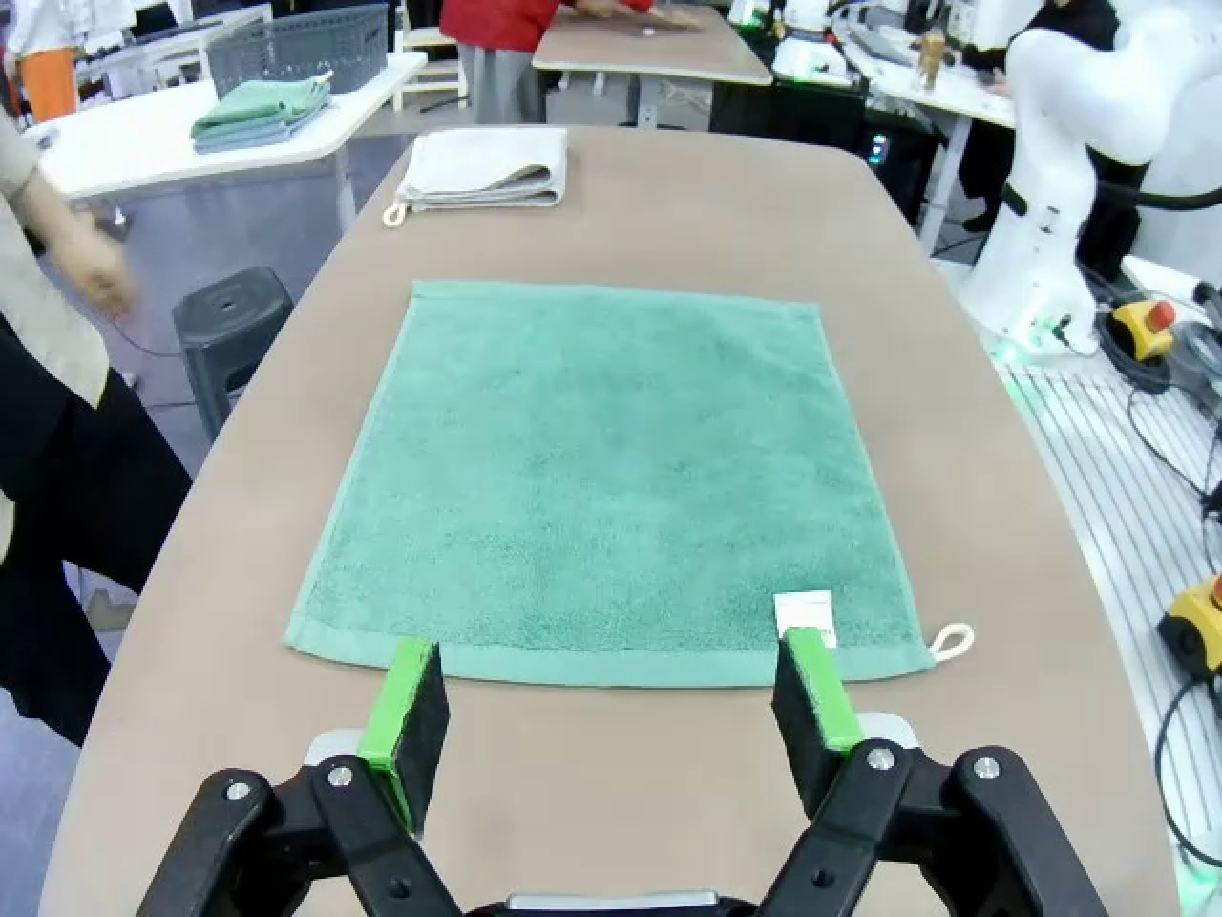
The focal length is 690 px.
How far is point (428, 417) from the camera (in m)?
0.45
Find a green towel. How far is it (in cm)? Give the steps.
Pixel: (592, 478)
Edges: (345, 476), (879, 498)
Apparent span = sqrt((879 - 345)**2 + (498 - 476)**2) = 534 px
Real span ~ 33.7 cm
Distance from the camera = focal length * real span / apparent span = 690 * 33.7 / 534 = 43.5 cm
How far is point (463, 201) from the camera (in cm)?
66.9
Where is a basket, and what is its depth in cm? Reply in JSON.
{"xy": [340, 42], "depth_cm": 94.5}
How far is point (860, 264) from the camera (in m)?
0.62
